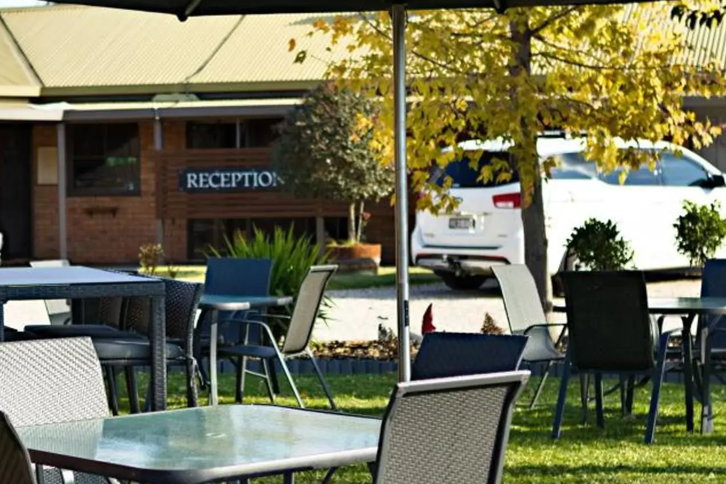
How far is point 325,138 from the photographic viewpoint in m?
23.7

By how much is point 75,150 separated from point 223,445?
23.6m

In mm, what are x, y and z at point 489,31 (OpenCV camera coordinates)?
(966, -1619, 13968)

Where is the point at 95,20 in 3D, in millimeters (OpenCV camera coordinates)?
(-4717, -3911, 31398)

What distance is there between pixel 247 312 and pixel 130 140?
1700cm

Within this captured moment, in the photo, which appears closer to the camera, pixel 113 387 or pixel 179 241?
pixel 113 387

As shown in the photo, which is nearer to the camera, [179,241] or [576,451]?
[576,451]

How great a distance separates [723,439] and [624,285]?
39.4 inches

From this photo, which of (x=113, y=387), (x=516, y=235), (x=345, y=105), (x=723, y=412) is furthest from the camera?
(x=345, y=105)

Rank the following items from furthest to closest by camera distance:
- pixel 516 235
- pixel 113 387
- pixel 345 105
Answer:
1. pixel 345 105
2. pixel 516 235
3. pixel 113 387

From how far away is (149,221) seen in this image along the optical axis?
27517 millimetres

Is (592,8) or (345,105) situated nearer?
(592,8)

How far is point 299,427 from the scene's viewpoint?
18.1ft

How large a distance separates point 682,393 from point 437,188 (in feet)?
16.9

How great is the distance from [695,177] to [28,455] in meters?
16.4

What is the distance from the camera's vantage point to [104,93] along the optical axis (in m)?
28.0

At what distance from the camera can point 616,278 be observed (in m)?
9.59

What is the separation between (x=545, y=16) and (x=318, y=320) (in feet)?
9.68

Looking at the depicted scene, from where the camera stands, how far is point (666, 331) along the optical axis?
13250mm

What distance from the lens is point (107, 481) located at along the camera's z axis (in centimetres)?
595

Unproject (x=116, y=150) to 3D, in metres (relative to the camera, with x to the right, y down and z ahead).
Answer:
(-3.89, -1.45, 28.01)

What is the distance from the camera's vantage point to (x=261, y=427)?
5.55 metres

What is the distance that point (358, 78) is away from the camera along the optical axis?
567 inches
